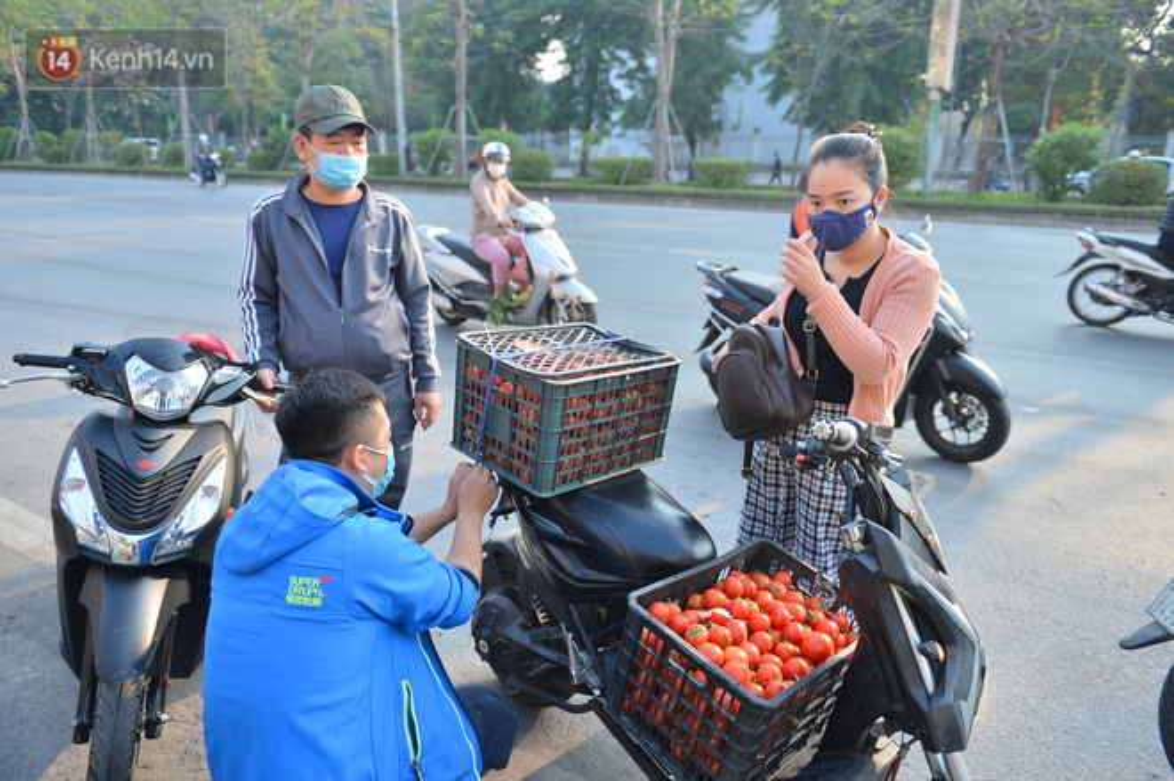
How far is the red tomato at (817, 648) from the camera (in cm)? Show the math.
Endpoints: (799, 648), (834, 648)
True size ≈ 8.2 cm
Size in the image = 834 − 799 = 35 px
Focal length ≈ 850 px
Distance from the camera = focal length × true size / size in the image = 850 × 8.2 / 35 = 199.1 cm
